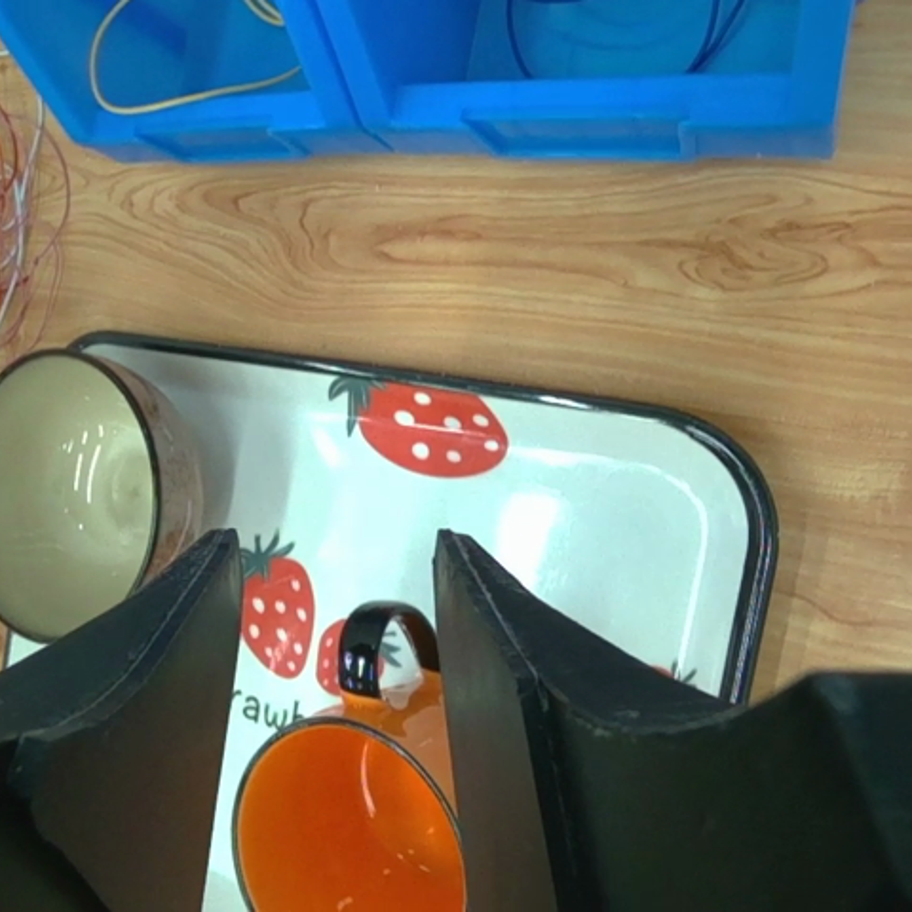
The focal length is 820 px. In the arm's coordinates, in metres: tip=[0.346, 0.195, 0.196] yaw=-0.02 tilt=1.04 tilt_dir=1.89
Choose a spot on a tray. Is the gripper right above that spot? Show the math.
Tray: at (603, 489)
Spot straight below the gripper: (582, 526)
Offset right in the picture ~ 0.009 m
Offset up in the picture ~ 0.014 m
Picture right, in the arm's axes = (cos(yaw), sin(yaw)) = (cos(-0.02), sin(-0.02)) = (1.000, -0.020)
Picture up, in the arm's axes = (-sin(yaw), cos(yaw)) = (0.020, 1.000)
Move = offset right * picture right + offset up * picture up = 0.009 * (1.000, -0.020) + 0.014 * (0.020, 1.000) = (0.009, 0.014) m
Target = tip + move = (0.346, 0.195) + (0.009, 0.014) = (0.355, 0.209) m
Length of the move = sqrt(0.009**2 + 0.014**2) = 0.017 m
Lined up (within 0.02 m)? 0.017 < 0.02, so yes
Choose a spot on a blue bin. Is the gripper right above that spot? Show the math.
Blue bin: at (608, 103)
Spot straight below the gripper: (582, 526)
Offset right in the picture ~ 0.025 m
Offset up in the picture ~ 0.133 m
Picture right, in the arm's axes = (cos(yaw), sin(yaw)) = (cos(-0.02), sin(-0.02)) = (1.000, -0.020)
Picture up, in the arm's axes = (-sin(yaw), cos(yaw)) = (0.020, 1.000)
Move = offset right * picture right + offset up * picture up = 0.025 * (1.000, -0.020) + 0.133 * (0.020, 1.000) = (0.028, 0.133) m
Target = tip + move = (0.346, 0.195) + (0.028, 0.133) = (0.374, 0.328) m
Length of the move = sqrt(0.028**2 + 0.133**2) = 0.136 m
Lined up (within 0.02 m)? 0.136 >= 0.02, so no
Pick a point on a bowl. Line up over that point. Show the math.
Bowl: at (80, 470)
Spot straight below the gripper: (582, 526)
Offset right in the picture ~ -0.243 m
Offset up in the picture ~ 0.027 m
Picture right, in the arm's axes = (cos(yaw), sin(yaw)) = (cos(-0.02), sin(-0.02)) = (1.000, -0.020)
Picture up, in the arm's axes = (-sin(yaw), cos(yaw)) = (0.020, 1.000)
Move = offset right * picture right + offset up * picture up = -0.243 * (1.000, -0.020) + 0.027 * (0.020, 1.000) = (-0.242, 0.032) m
Target = tip + move = (0.346, 0.195) + (-0.242, 0.032) = (0.104, 0.227) m
Length of the move = sqrt((-0.242)**2 + 0.032**2) = 0.244 m
Already lined up (within 0.02 m)? 0.244 >= 0.02, so no
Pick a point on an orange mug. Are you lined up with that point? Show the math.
Orange mug: at (344, 798)
Spot straight below the gripper: (582, 526)
Offset right in the picture ~ -0.089 m
Offset up in the picture ~ -0.107 m
Picture right, in the arm's axes = (cos(yaw), sin(yaw)) = (cos(-0.02), sin(-0.02)) = (1.000, -0.020)
Picture up, in the arm's axes = (-sin(yaw), cos(yaw)) = (0.020, 1.000)
Move = offset right * picture right + offset up * picture up = -0.089 * (1.000, -0.020) + (-0.107) * (0.020, 1.000) = (-0.091, -0.105) m
Target = tip + move = (0.346, 0.195) + (-0.091, -0.105) = (0.255, 0.090) m
Length of the move = sqrt((-0.091)**2 + (-0.105)**2) = 0.139 m
Lined up (within 0.02 m)? 0.139 >= 0.02, so no
